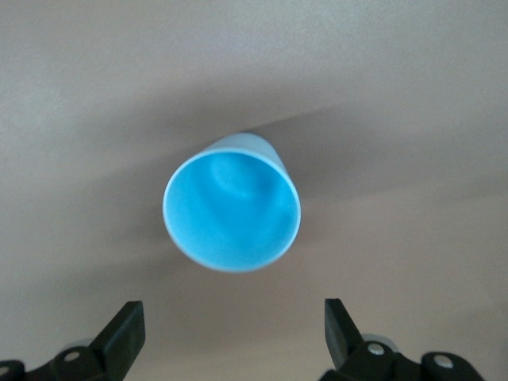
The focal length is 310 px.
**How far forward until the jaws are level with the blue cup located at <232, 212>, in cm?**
7.5 cm ahead.

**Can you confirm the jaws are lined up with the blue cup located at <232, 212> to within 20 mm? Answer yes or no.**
No.

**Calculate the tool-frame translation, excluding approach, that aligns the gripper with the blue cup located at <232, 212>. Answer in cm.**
Go 0.7 cm to the left and 3.6 cm up.

